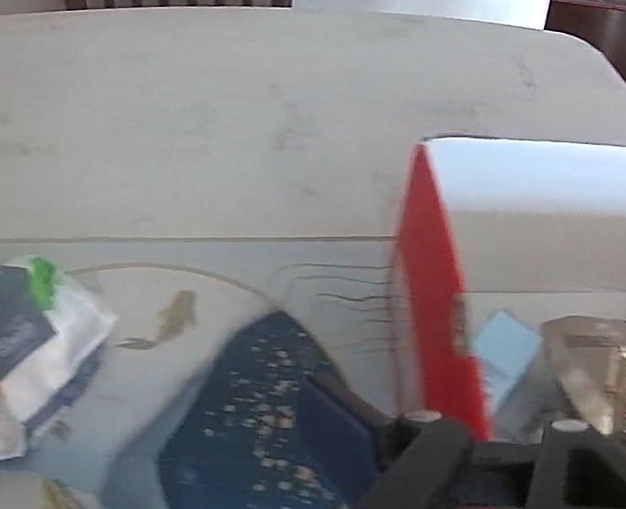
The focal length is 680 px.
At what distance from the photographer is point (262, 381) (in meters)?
0.353

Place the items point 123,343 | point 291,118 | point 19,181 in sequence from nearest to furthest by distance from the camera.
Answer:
point 123,343 → point 19,181 → point 291,118

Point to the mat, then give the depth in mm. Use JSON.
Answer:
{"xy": [239, 441], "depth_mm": 328}

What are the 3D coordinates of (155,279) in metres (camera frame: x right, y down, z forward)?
(-0.092, 0.015, 0.391)

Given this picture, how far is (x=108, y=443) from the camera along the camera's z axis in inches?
12.53

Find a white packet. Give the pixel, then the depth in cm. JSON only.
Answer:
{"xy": [25, 345], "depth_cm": 31.3}

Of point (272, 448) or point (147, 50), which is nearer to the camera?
point (272, 448)

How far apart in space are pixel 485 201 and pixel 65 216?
0.260 meters

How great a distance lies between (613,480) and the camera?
85 mm

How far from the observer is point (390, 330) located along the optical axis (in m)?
0.383

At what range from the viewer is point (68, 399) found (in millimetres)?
330

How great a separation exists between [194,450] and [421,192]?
165 mm

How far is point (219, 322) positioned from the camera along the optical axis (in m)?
0.375

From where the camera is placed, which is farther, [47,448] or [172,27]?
[172,27]

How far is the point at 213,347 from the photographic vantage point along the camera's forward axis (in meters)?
0.365

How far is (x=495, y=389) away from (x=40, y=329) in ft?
0.747

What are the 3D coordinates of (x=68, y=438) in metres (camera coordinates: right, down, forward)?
(-0.119, 0.094, 0.317)

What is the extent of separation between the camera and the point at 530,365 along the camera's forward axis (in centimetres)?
33.6

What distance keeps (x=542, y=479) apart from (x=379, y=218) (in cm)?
36.2

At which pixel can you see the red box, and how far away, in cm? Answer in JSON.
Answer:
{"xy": [431, 295], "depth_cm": 29.8}
